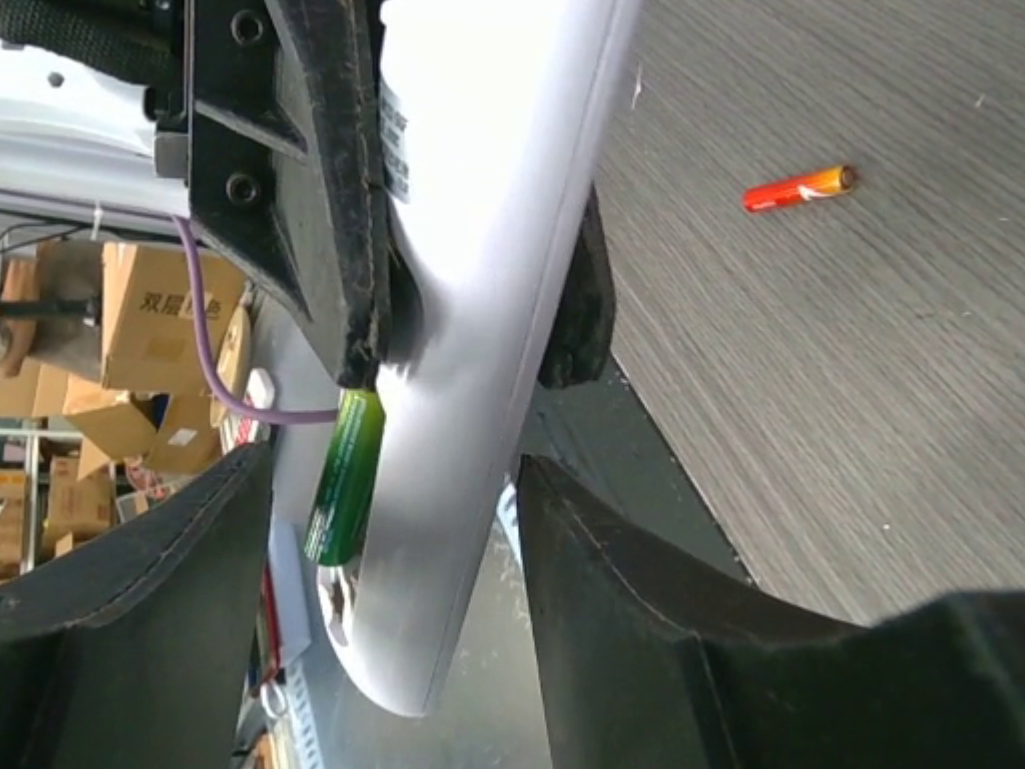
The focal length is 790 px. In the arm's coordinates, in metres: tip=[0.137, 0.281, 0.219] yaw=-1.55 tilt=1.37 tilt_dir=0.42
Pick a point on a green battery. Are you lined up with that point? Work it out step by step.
Green battery: at (345, 475)
Going straight down, the gripper lands at: (976, 503)
Error right in the image ≈ 0.009 m, after correcting for the viewing angle (in raw pixels, the point is left of the landing spot)
Error up in the image ≈ -0.005 m, after correcting for the viewing angle (in raw pixels, the point is above the landing spot)
Image right, in the arm's axes = (cos(yaw), sin(yaw)) = (cos(-1.55), sin(-1.55)) = (0.021, -1.000)
Image up, in the arm's axes = (-sin(yaw), cos(yaw)) = (1.000, 0.021)
Move = error right * image right + error up * image up = 0.009 * (0.021, -1.000) + (-0.005) * (1.000, 0.021) = (-0.005, -0.009) m
New position = tip + move = (0.137, 0.281) + (-0.005, -0.009) = (0.132, 0.272) m
Length of the move = sqrt((-0.005)^2 + (-0.009)^2) = 0.010 m
Lined up (within 0.02 m)? 0.010 < 0.02, so yes
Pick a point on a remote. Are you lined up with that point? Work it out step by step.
Remote: at (505, 187)
Going straight down, the gripper lands at: (976, 503)
Error right in the image ≈ 0.065 m, after correcting for the viewing angle (in raw pixels, the point is left of the landing spot)
Error up in the image ≈ 0.023 m
Image right, in the arm's axes = (cos(yaw), sin(yaw)) = (cos(-1.55), sin(-1.55)) = (0.021, -1.000)
Image up, in the arm's axes = (-sin(yaw), cos(yaw)) = (1.000, 0.021)
Move = error right * image right + error up * image up = 0.065 * (0.021, -1.000) + 0.023 * (1.000, 0.021) = (0.024, -0.065) m
New position = tip + move = (0.137, 0.281) + (0.024, -0.065) = (0.161, 0.216) m
Length of the move = sqrt(0.024^2 + (-0.065)^2) = 0.069 m
Lined up (within 0.02 m)? 0.069 >= 0.02, so no
